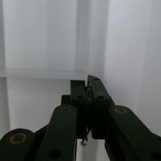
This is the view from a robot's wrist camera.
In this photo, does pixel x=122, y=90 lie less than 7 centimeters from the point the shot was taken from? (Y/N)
N

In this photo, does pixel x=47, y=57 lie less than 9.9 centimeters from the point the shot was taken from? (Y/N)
N

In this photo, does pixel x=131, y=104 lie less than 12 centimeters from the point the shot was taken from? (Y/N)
N

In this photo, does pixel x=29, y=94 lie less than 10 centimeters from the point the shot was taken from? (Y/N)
N

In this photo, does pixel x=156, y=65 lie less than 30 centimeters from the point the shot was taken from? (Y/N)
Y

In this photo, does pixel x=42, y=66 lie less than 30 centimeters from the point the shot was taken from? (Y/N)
Y

